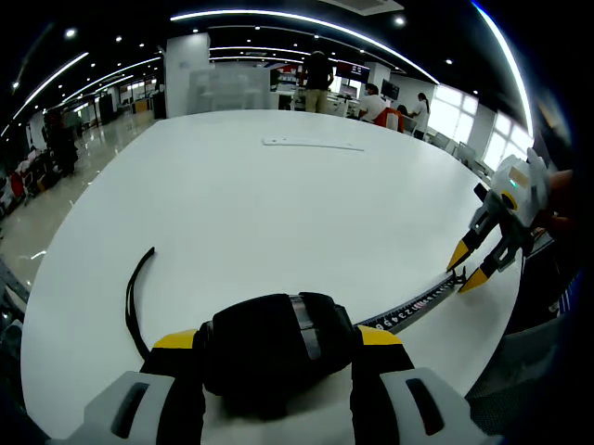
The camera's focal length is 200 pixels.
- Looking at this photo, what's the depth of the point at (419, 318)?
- 15.6 cm
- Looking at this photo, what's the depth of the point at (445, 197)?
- 34.9 cm
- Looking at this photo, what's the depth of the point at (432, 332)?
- 14.3 cm
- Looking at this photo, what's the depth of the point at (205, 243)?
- 20.6 cm
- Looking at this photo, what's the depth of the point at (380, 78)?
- 362.5 cm
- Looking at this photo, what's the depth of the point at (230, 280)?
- 17.8 cm
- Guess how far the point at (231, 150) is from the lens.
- 39.1 cm
